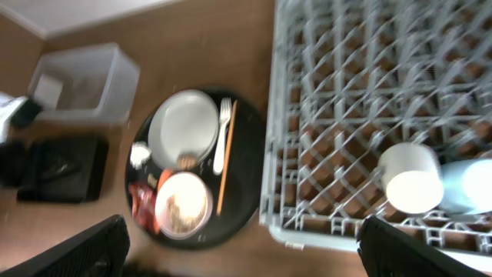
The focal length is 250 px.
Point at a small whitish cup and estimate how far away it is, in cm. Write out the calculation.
Pixel: (409, 162)
Endpoints: (404, 143), (419, 212)
Span in pixels = √((419 - 404)² + (212 - 143)²) = 71 px
Real span ≈ 9.7 cm
Depth = focal length · real span / span in pixels = 250 · 9.7 / 71 = 34.2 cm
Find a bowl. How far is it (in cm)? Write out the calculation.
Pixel: (183, 185)
Endpoints: (160, 228), (204, 183)
Span in pixels = √((204 - 160)² + (228 - 183)²) = 63 px
Real span ≈ 12.4 cm
Depth = focal length · real span / span in pixels = 250 · 12.4 / 63 = 49.2 cm
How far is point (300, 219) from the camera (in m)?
0.434
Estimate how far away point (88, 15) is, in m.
0.842
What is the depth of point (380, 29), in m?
0.475
